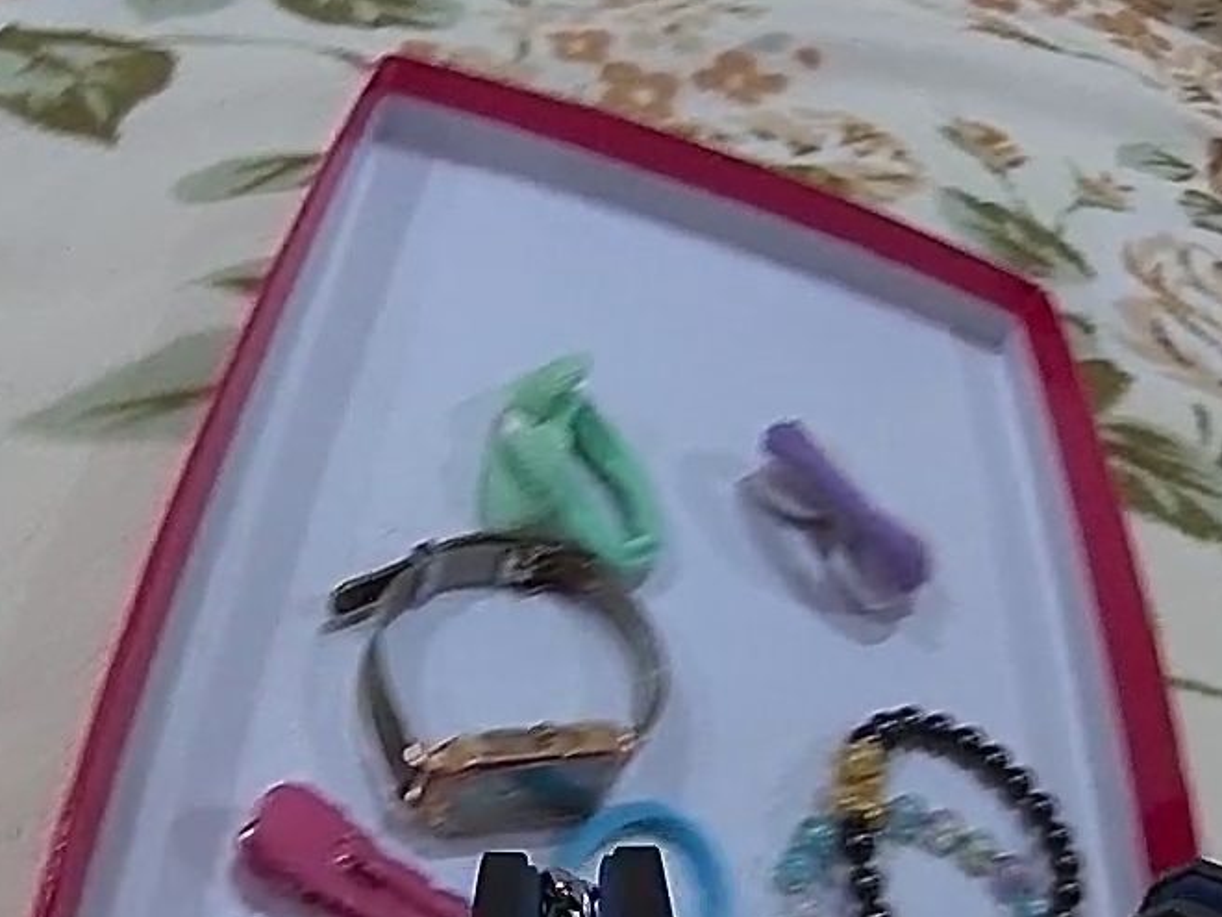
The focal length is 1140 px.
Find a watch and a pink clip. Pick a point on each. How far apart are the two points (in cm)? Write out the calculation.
Watch: at (534, 777), depth ~ 19.1 cm
Pink clip: at (369, 901), depth ~ 17.5 cm
Gap across the image ~ 3.1 cm
Depth gap = 19.1 - 17.5 = 1.6 cm
Straight-line distance = sqrt(gap across the image**2 + depth gap**2) = sqrt(3.1**2 + 1.6**2) = 3.5 cm
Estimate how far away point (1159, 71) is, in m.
0.502
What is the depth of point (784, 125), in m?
0.383
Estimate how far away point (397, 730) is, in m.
0.192
